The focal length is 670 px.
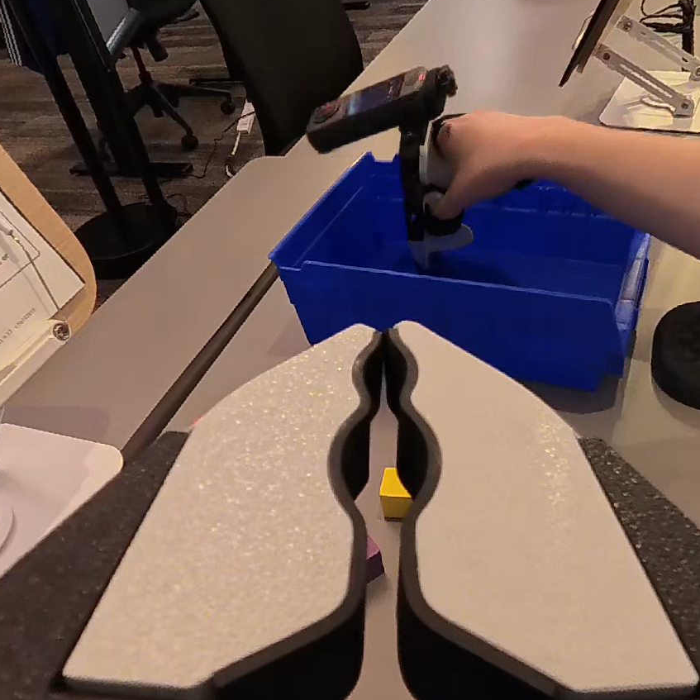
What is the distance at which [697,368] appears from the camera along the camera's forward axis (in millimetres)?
503

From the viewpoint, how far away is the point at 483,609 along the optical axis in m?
0.069

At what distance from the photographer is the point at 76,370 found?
2.182ft

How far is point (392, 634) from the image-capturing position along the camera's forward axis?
15.74 inches

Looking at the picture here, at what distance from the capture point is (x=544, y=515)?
81 mm

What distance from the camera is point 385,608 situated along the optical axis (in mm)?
414
